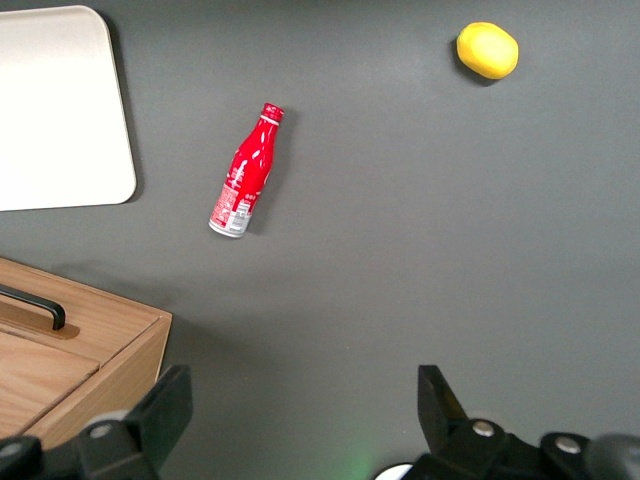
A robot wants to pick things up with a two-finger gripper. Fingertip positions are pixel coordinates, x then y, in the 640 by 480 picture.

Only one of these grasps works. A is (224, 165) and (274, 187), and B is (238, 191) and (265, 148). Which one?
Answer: A

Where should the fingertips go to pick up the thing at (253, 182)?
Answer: [[228, 159], [275, 181]]

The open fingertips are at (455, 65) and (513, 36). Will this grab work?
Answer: Yes

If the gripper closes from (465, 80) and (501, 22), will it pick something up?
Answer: Yes

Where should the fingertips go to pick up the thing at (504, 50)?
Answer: [[466, 78], [501, 25]]

